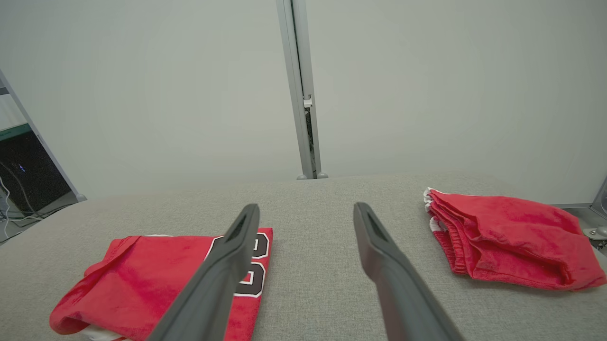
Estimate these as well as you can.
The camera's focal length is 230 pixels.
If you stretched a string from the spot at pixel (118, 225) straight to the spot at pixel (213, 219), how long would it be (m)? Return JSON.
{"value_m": 0.206}
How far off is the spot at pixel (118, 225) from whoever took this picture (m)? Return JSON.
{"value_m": 0.451}
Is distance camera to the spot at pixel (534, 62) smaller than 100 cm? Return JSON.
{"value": true}
